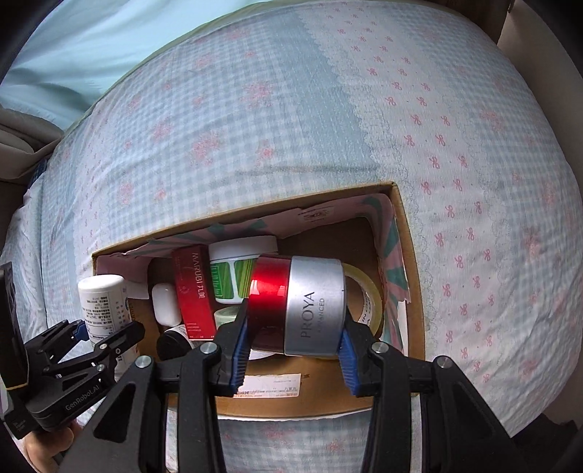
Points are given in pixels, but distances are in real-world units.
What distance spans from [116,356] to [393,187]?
238 millimetres

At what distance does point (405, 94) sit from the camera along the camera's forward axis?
8.49 inches

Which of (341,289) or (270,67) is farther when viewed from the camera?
(270,67)

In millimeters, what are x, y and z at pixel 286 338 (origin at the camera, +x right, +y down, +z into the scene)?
(-2, 40, 94)

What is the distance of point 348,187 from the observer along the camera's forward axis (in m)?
0.138

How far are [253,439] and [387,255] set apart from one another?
0.316m

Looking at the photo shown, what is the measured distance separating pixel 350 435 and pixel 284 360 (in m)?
0.159

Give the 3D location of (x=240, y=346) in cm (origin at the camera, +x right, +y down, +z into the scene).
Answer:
(-2.1, 3.8, 8.1)

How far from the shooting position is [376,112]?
22.3 centimetres

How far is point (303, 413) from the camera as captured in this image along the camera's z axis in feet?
0.466

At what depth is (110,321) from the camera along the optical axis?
13.1 cm

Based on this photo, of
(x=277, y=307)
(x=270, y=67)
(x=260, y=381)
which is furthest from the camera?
(x=270, y=67)

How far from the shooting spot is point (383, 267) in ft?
0.652

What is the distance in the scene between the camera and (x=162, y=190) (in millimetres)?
272

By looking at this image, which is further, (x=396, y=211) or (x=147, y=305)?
(x=147, y=305)

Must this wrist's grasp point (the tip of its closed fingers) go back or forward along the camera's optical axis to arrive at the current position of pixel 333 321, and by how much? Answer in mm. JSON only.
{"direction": "back", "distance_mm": 37}

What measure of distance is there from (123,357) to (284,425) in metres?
0.222

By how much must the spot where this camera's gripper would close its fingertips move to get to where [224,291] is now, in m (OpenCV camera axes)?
(-0.060, 0.001, 0.057)

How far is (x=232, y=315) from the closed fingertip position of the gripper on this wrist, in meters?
0.080

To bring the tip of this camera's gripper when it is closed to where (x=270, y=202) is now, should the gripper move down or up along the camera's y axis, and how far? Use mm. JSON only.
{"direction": "up", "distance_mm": 67}

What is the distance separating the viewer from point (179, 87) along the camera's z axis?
277 millimetres

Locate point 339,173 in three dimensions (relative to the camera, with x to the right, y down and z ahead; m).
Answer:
(0.052, -0.083, 0.233)

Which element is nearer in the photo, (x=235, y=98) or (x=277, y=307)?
(x=277, y=307)

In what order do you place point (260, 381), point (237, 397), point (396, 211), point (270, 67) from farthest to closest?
point (270, 67), point (260, 381), point (237, 397), point (396, 211)

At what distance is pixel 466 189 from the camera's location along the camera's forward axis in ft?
0.673

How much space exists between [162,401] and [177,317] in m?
0.218

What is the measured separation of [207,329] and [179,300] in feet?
0.148
